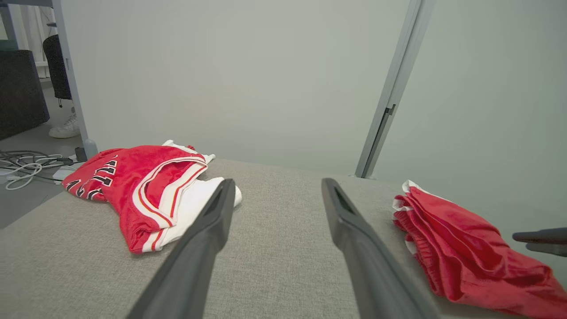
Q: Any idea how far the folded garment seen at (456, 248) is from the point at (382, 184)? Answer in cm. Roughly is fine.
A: 26 centimetres
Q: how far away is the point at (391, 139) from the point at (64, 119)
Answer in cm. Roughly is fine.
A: 212 centimetres
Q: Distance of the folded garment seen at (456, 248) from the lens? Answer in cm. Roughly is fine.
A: 23 centimetres
